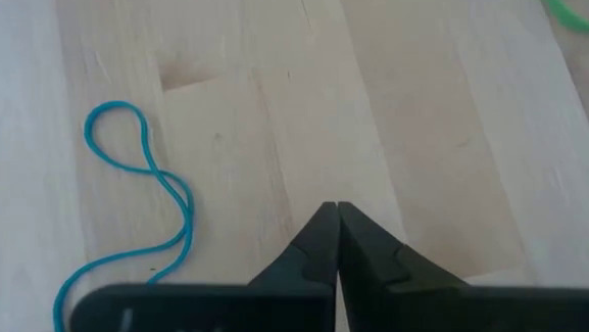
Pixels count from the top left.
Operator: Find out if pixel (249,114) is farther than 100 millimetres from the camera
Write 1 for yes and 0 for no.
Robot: 1
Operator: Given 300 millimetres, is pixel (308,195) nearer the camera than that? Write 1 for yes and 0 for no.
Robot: 1
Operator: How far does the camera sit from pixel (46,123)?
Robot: 162 millimetres.
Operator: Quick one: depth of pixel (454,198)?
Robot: 143 millimetres.
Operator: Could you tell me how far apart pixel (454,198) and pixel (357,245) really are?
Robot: 87 millimetres.
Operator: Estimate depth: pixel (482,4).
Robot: 158 millimetres.
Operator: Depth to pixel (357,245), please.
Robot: 76 millimetres.
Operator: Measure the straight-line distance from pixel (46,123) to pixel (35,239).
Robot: 54 millimetres.
